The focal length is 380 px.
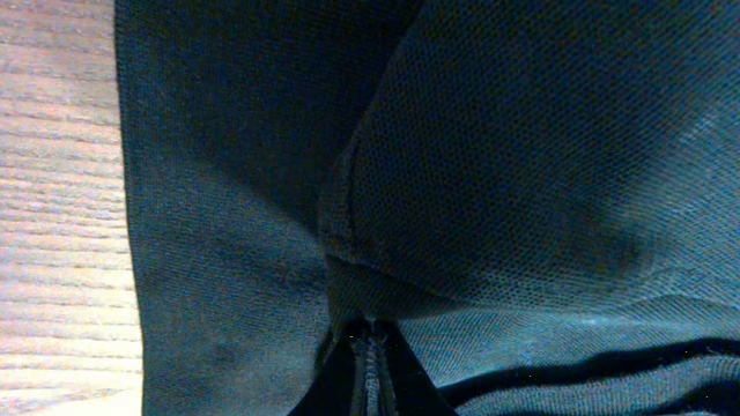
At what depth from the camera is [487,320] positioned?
0.096m

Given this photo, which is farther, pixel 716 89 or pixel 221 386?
pixel 221 386

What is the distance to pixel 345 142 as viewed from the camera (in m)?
0.088

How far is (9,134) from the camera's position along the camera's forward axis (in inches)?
3.38

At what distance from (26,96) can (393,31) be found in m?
0.082

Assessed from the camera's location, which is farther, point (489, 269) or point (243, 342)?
point (243, 342)

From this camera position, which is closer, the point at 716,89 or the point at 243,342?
the point at 716,89

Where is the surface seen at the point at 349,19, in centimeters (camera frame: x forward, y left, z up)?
(7.6, 0.5, 3.9)

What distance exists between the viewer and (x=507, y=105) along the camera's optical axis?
61 mm

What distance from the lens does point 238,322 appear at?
0.362ft

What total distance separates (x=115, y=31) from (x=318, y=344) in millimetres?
93

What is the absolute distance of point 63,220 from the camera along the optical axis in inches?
3.84

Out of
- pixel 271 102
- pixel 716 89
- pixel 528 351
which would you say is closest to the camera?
pixel 716 89

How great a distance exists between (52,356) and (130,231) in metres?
0.059

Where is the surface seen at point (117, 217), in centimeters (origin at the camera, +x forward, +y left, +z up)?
(9.9, 6.8, -0.2)

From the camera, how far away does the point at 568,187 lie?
6.5 centimetres

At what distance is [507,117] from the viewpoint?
0.062 m

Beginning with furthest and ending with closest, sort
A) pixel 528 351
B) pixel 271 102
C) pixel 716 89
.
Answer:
1. pixel 528 351
2. pixel 271 102
3. pixel 716 89

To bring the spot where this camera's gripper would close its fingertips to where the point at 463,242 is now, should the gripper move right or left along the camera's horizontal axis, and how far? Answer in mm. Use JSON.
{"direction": "right", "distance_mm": 17}

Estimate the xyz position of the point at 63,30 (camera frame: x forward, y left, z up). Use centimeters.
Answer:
(7.7, 6.4, 3.7)

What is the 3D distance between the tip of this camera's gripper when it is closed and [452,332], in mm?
22

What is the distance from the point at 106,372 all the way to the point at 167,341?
3.1 cm

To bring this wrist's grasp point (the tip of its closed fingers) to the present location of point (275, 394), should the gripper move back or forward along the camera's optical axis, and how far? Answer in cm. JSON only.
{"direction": "forward", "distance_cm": 2.8}

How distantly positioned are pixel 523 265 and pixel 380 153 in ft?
0.105

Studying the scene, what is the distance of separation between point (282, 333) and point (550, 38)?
0.325ft

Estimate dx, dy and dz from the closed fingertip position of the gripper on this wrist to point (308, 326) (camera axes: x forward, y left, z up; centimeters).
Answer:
(1.4, 1.8, -0.1)

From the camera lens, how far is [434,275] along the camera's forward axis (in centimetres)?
7.0
